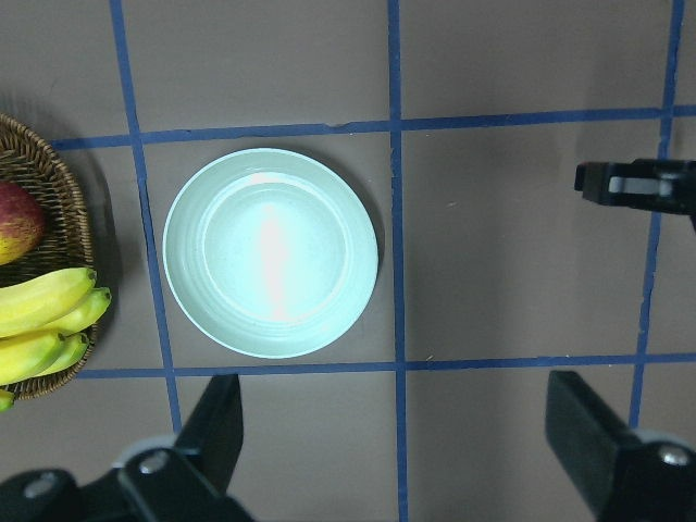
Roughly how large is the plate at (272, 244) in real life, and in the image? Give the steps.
Actual size ~ 19.5 cm
Opposite edges: (163, 253), (376, 253)
Apparent size = 376 - 163 = 213 px
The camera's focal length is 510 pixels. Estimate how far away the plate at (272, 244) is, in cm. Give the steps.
Depth = focal length * actual size / apparent size = 510 * 19.5 / 213 = 46.7 cm
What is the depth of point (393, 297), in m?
0.497
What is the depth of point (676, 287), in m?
0.486
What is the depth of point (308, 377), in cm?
52.3
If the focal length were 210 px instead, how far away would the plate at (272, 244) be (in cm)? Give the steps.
Depth = focal length * actual size / apparent size = 210 * 19.5 / 213 = 19.2 cm
